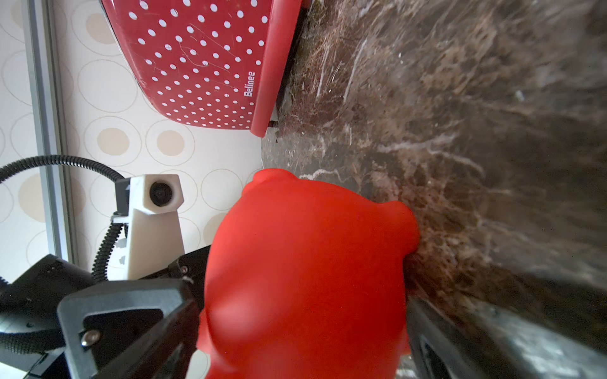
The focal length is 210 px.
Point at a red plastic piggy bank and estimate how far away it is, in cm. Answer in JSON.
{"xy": [302, 315], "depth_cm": 8.1}
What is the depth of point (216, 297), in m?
0.088
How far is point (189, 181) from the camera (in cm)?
54.2
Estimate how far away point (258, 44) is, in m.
0.238
